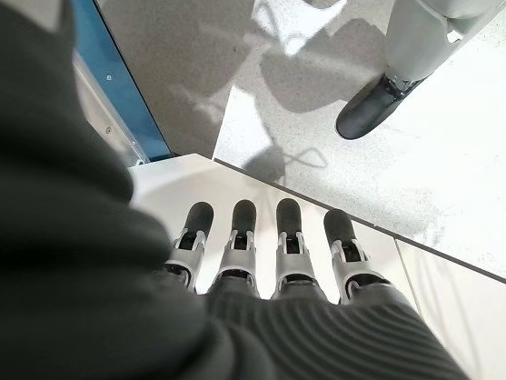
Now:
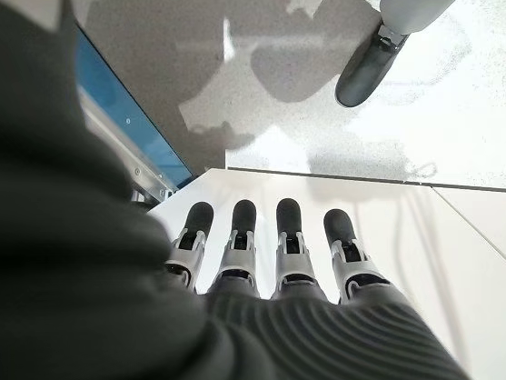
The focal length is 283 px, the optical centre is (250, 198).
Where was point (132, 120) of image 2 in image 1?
[113, 77]
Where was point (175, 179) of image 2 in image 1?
[150, 151]
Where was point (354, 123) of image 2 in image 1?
[345, 154]
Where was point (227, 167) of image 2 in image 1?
[214, 158]
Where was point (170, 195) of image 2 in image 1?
[141, 164]
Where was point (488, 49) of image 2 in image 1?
[490, 124]
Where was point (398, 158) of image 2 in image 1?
[376, 201]
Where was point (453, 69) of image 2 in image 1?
[451, 133]
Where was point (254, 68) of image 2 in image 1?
[266, 71]
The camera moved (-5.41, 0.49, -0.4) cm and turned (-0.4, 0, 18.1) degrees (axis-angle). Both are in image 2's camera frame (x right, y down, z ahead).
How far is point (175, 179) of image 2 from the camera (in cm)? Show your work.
Match in image 1: (150, 151)
Lens distortion: small
Without the rotation = (150, 151) rotated by (0.4, 0, -18.1) degrees = (140, 182)
Parallax in x = 140 - 175 = -35 px
Pixels from centre = 140 - 250 = -110 px
Depth = (focal length × move right - pixels from centre × move ahead) / parallax = (283 × (-5.41) - (-110) × (-0.4)) / (-35) = (-1531.03 - 44) / (-35) = -1575.03 / (-35) = 45.0 cm
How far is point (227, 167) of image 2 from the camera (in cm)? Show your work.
Match in image 1: (214, 158)
Lens distortion: small
Without the rotation = (214, 158) rotated by (0.4, 0, -18.1) degrees = (203, 169)
Parallax in x = 203 - 227 = -24 px
Pixels from centre = 203 - 250 = -47 px
Depth = (focal length × move right - pixels from centre × move ahead) / parallax = (283 × (-5.41) - (-47) × (-0.4)) / (-24) = (-1531.03 - 18.8) / (-24) = -1549.83 / (-24) = 64.6 cm
